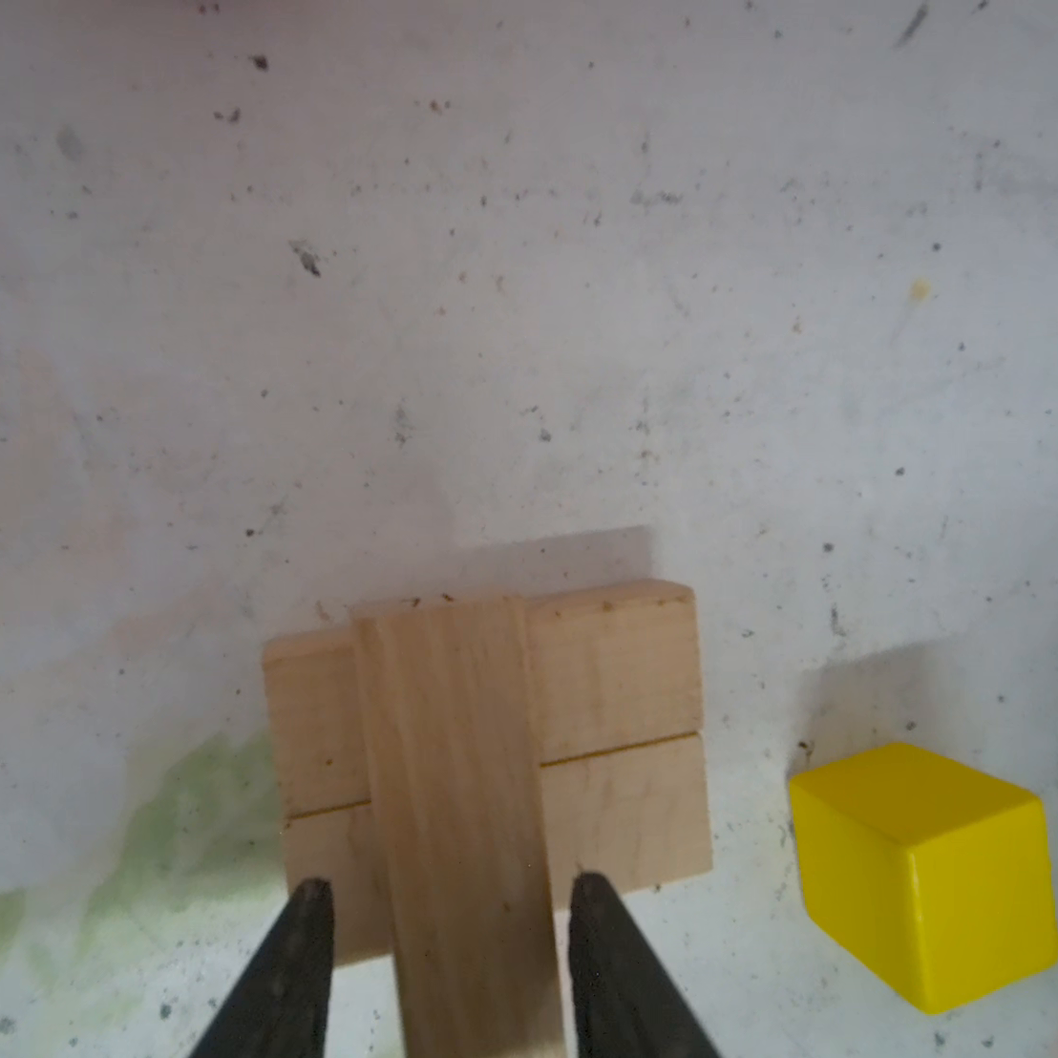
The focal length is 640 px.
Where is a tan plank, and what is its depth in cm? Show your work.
Location: (443, 662)
Edge pixels: (389, 880), (547, 862)
Apparent span = √((547 − 389)² + (880 − 862)²) = 159 px
Actual span ≈ 2.4 cm
Depth = focal length × actual span ÷ apparent span = 640 × 2.4 ÷ 159 = 9.7 cm
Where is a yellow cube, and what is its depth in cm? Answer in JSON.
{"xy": [920, 837], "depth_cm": 11.1}
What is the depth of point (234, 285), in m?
0.11
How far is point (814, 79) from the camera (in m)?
0.13
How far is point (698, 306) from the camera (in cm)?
12.7
